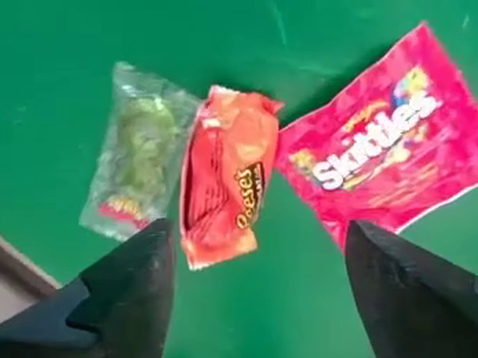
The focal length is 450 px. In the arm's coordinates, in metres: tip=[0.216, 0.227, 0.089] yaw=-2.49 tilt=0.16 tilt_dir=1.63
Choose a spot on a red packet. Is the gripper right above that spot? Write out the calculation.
Red packet: at (385, 154)
Where the gripper would land: (275, 114)
Gap right in the picture ≈ 0.048 m
Gap up in the picture ≈ -0.016 m
Picture right, in the arm's axes = (cos(yaw), sin(yaw)) = (cos(-2.49), sin(-2.49)) = (-0.795, -0.606)
Picture up, in the arm's axes = (-sin(yaw), cos(yaw)) = (0.606, -0.795)
Move = gap right · picture right + gap up · picture up = 0.048 · (-0.795, -0.606) + (-0.016) · (0.606, -0.795) = (-0.048, -0.016) m
New position = tip + move = (0.216, 0.227) + (-0.048, -0.016) = (0.168, 0.211) m
Distance to move = √((-0.048)² + (-0.016)²) = 0.051 m
Lined up (within 0.02 m)? 0.051 ≥ 0.02, so no
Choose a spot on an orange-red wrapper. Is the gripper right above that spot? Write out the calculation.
Orange-red wrapper: at (230, 150)
Where the gripper would land: (275, 114)
Gap right in the picture ≈ -0.017 m
Gap up in the picture ≈ -0.012 m
Picture right, in the arm's axes = (cos(yaw), sin(yaw)) = (cos(-2.49), sin(-2.49)) = (-0.795, -0.606)
Picture up, in the arm's axes = (-sin(yaw), cos(yaw)) = (0.606, -0.795)
Move = gap right · picture right + gap up · picture up = -0.017 · (-0.795, -0.606) + (-0.012) · (0.606, -0.795) = (0.006, 0.020) m
New position = tip + move = (0.216, 0.227) + (0.006, 0.020) = (0.222, 0.247) m
Distance to move = √(0.006² + 0.020²) = 0.021 m
Lined up (within 0.02 m)? 0.021 ≥ 0.02, so no
